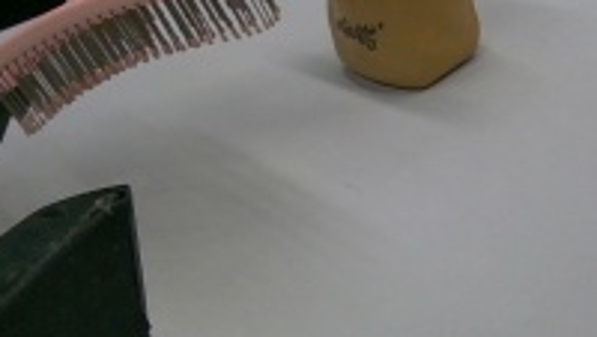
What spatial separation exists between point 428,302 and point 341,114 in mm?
143

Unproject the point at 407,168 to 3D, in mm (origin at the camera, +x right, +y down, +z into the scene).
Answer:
(49, 0, 287)

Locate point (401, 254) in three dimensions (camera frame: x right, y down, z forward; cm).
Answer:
(4.0, 3.3, 24.3)

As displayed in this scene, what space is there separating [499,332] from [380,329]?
4.0 centimetres

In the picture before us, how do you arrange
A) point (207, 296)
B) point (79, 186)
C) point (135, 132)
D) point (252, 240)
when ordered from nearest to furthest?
point (207, 296) → point (252, 240) → point (79, 186) → point (135, 132)

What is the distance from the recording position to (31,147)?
401 millimetres

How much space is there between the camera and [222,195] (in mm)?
308

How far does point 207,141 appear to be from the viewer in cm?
35.4

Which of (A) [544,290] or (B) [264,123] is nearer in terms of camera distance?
(A) [544,290]

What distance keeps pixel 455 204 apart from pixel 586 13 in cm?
18.6

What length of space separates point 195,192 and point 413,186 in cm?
10.6

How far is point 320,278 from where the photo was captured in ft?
0.807

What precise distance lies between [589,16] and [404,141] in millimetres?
152

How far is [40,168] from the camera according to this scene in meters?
0.377

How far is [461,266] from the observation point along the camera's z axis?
22.9 centimetres

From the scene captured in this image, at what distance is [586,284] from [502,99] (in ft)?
0.420

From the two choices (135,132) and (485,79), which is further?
(135,132)

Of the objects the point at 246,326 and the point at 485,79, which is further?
the point at 485,79

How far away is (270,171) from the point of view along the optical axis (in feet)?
1.033

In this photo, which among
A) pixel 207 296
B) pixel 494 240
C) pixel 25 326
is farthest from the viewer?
pixel 207 296

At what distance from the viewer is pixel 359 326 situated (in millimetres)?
221

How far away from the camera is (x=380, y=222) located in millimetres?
263

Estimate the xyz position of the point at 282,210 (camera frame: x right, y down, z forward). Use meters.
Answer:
(-0.006, 0.018, 0.287)
